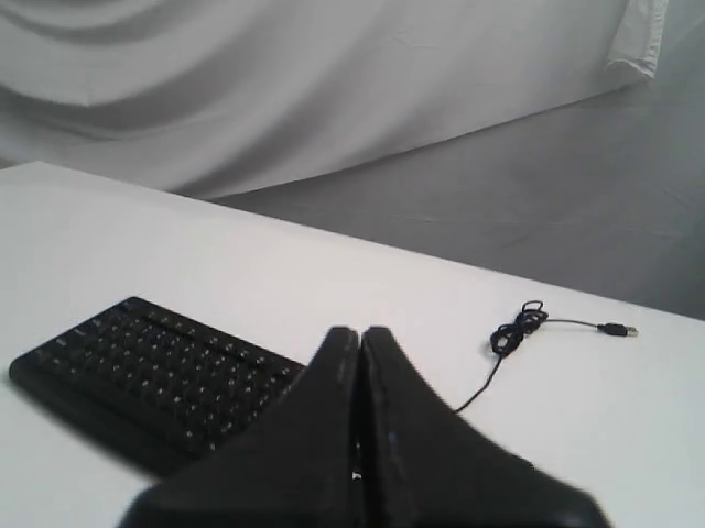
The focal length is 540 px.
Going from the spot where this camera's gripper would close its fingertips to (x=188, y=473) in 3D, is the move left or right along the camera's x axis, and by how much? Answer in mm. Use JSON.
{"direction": "left", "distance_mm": 20}

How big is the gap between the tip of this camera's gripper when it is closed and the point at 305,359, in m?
0.424

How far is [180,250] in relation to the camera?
0.742 metres

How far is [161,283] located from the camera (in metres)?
0.659

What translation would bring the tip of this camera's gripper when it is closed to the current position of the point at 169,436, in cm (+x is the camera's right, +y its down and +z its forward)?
(-14.1, 11.4, 29.6)

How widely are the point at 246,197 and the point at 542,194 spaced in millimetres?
669

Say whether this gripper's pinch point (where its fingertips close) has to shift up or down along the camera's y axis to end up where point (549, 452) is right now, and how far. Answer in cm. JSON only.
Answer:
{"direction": "down", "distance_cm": 13.6}

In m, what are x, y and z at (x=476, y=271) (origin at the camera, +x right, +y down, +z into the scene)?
(0.166, 0.038, 0.722)

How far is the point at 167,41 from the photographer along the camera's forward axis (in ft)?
3.711

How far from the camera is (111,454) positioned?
421 mm

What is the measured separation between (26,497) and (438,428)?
16.53 inches

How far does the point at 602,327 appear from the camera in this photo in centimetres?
60.6

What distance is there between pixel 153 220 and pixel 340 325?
1.312 feet

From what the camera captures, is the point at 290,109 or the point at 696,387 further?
the point at 290,109

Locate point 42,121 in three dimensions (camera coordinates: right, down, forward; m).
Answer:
(-0.723, -0.284, 1.281)

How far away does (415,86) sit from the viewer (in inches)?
41.96

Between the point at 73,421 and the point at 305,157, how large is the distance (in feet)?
2.729

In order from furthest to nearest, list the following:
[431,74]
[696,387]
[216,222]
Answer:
[431,74] → [216,222] → [696,387]

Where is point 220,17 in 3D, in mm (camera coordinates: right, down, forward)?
(-260, -449, 1087)

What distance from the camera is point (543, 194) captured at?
1.100m

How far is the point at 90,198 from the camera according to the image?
2.991 ft

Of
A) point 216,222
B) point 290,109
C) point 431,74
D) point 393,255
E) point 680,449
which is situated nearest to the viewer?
point 680,449

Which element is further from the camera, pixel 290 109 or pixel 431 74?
pixel 290 109

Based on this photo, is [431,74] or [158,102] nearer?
[431,74]

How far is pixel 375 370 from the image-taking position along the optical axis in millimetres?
94

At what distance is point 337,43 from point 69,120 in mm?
661

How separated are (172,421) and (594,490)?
12.81 inches
